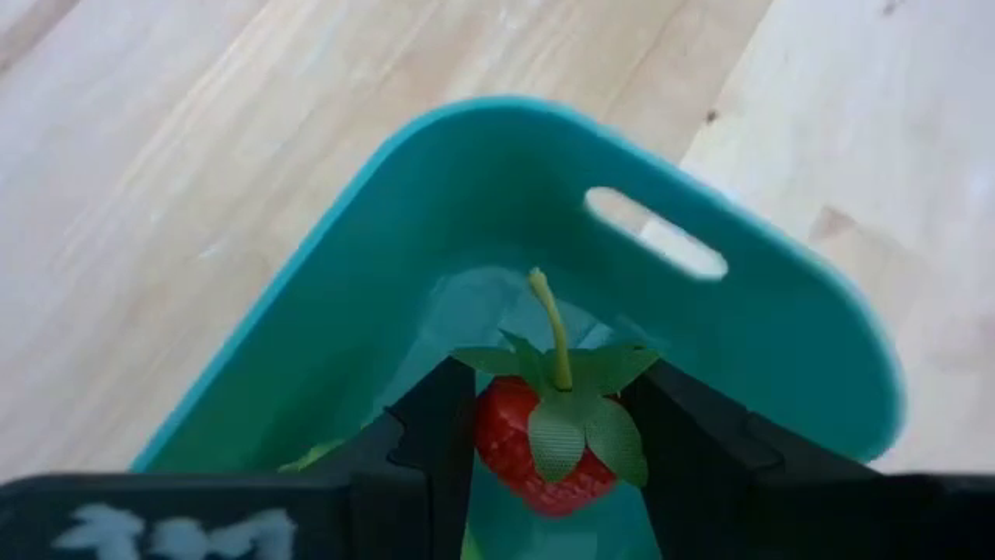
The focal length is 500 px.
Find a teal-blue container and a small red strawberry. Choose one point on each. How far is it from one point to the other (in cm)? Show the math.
Teal-blue container: pixel (460, 210), depth ≈ 12.0 cm
Small red strawberry: pixel (557, 441), depth ≈ 8.8 cm
Gap in the image plane ≈ 4.9 cm
Depth gap = 12.0 − 8.8 = 3.2 cm
Straight-line distance = √(gap in the image plane² + depth gap²) = √(4.9² + 3.2²) = 5.9 cm
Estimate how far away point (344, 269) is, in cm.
9.5
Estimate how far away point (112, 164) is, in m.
0.145
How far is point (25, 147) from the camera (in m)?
0.144
